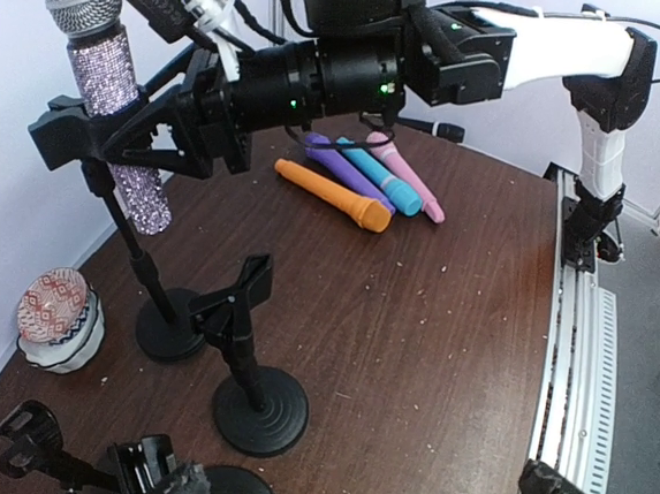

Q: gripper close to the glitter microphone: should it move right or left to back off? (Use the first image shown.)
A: right
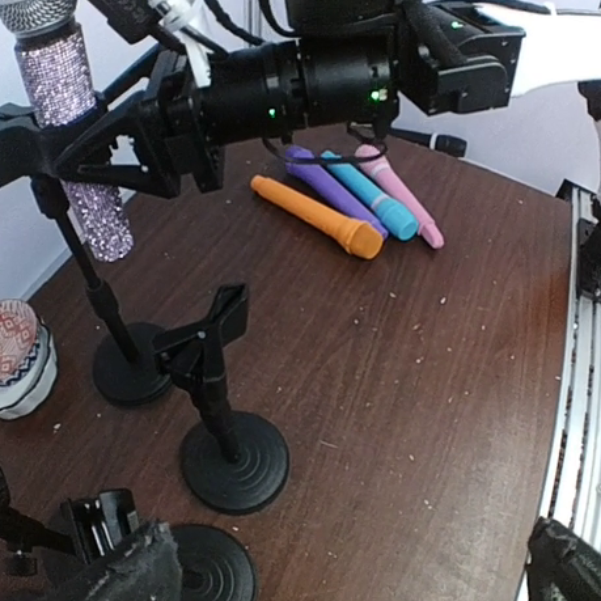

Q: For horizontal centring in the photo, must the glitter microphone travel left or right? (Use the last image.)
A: right
